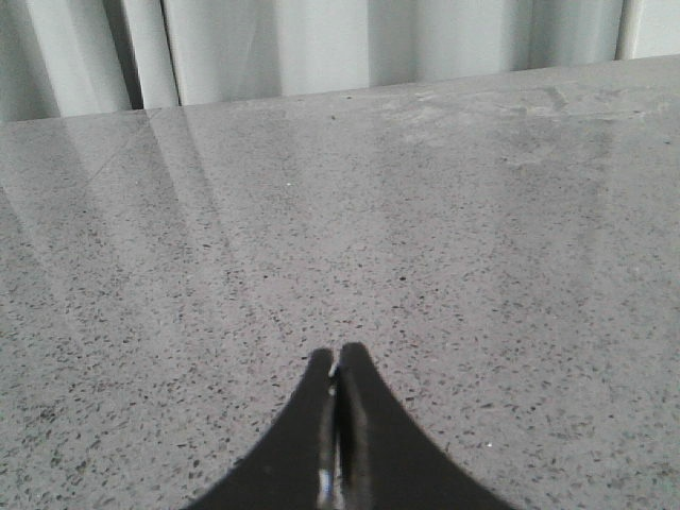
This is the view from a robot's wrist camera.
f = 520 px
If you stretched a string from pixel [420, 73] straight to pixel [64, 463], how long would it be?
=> ~22.6 in
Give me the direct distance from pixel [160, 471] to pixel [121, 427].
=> ~1.2 in
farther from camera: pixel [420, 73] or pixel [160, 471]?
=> Pixel [420, 73]
